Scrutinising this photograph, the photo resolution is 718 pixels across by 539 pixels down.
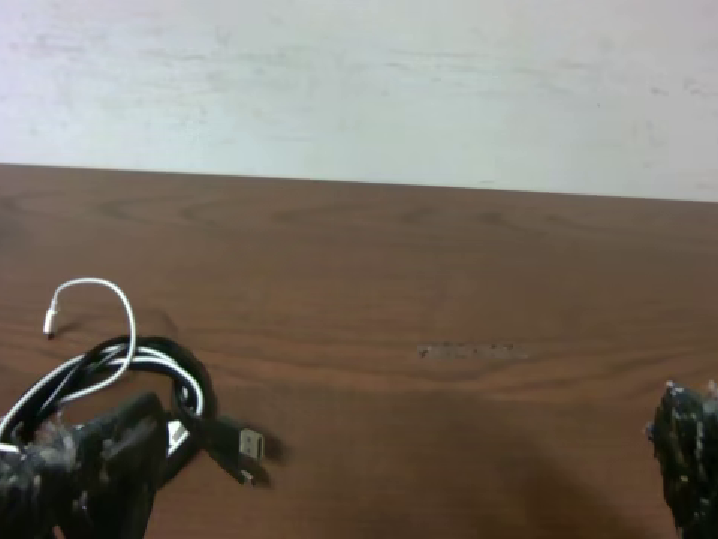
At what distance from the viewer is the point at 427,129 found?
563 mm

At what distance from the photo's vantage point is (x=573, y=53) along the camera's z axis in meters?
0.505

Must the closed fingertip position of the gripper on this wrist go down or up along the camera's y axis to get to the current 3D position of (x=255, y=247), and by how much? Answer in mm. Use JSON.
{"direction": "up", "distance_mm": 55}

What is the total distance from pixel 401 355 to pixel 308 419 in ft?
0.269

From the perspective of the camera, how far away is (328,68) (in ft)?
1.772

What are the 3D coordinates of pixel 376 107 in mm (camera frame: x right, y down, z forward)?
(21, -186, 556)

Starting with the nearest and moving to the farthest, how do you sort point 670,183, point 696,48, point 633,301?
point 633,301 → point 696,48 → point 670,183

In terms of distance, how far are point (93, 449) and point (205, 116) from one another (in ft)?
1.850

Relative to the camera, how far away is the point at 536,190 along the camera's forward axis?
1.927ft

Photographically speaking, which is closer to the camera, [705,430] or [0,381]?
[705,430]

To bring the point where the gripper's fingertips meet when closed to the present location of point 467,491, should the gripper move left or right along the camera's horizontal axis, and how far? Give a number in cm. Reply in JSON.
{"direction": "right", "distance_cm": 5.1}

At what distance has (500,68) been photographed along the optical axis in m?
0.520

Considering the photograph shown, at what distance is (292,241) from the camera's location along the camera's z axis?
484 mm

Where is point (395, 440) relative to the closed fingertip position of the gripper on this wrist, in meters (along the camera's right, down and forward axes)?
(0.014, 0.067, 0.192)

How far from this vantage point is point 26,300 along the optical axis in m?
0.411

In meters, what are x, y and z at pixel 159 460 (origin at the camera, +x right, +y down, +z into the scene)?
(-0.037, 0.036, 0.095)

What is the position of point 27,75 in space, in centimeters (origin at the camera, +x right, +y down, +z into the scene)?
(-37.5, -22.1, 58.2)

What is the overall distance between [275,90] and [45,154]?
307mm

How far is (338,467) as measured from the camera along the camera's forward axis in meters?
0.273

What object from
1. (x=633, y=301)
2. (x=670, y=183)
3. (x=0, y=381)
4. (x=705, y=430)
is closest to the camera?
(x=705, y=430)

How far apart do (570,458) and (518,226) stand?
290mm

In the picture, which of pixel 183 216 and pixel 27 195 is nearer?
pixel 183 216

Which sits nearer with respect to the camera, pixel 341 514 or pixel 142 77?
pixel 341 514

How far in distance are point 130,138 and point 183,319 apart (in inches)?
12.90

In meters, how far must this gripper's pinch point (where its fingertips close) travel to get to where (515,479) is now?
0.203

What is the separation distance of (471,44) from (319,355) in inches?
14.80

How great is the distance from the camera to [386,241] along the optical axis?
48.3 cm
